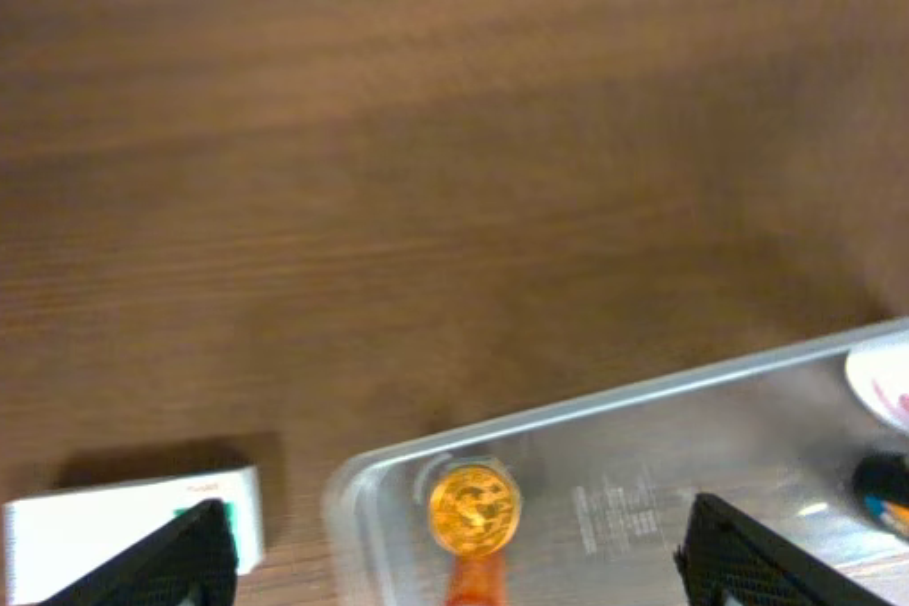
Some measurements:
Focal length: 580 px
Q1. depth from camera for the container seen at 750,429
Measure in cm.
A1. approximately 31.4 cm

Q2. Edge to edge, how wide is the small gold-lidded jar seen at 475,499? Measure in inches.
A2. approximately 1.6 in

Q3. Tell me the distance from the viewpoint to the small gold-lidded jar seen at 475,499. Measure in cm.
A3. approximately 26.5 cm

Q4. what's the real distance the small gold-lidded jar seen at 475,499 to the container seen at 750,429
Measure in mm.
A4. approximately 160 mm

